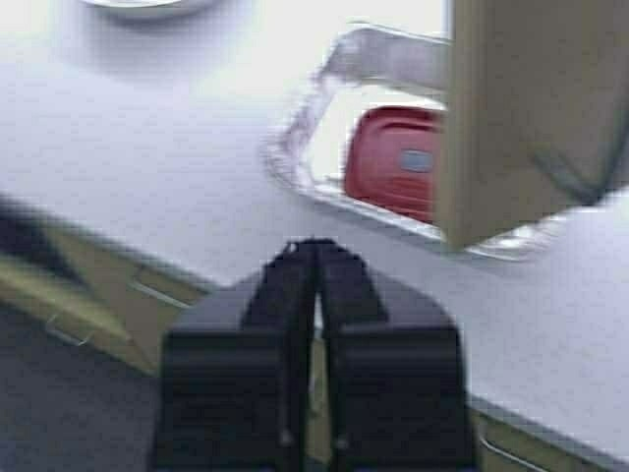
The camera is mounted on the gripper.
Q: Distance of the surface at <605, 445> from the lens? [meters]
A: 0.49 m.
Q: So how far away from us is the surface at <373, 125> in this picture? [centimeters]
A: 69 cm.
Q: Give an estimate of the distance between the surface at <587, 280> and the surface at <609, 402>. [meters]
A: 0.11 m.
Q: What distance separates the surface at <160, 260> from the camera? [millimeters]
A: 601 mm.
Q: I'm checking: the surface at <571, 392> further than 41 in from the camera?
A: Nope.
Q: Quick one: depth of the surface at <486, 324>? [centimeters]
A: 55 cm.
